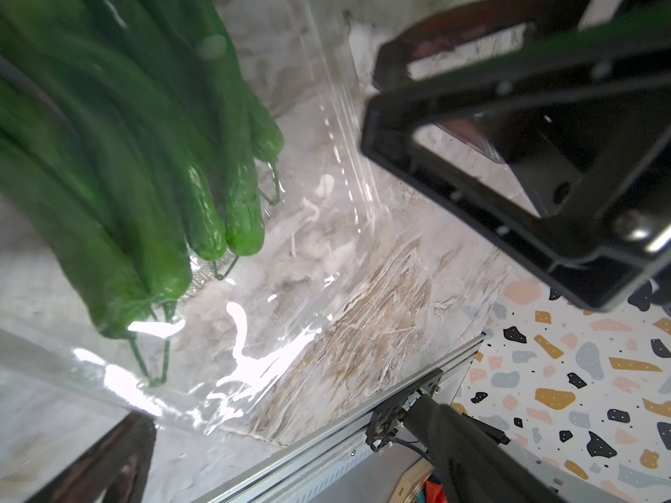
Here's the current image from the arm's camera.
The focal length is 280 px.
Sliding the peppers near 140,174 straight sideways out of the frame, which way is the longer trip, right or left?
right
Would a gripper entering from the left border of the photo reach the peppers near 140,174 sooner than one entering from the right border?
yes
